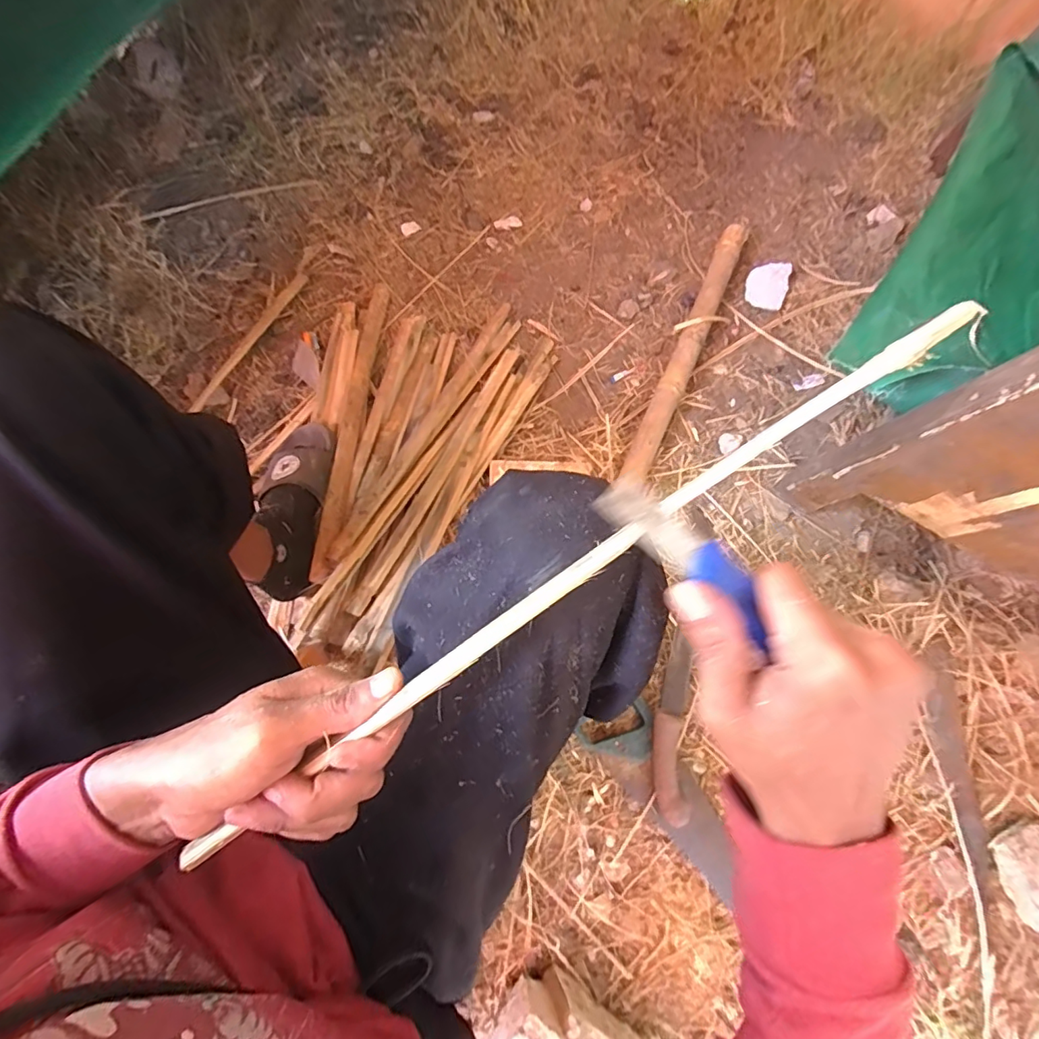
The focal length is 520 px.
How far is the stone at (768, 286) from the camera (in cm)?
88.3
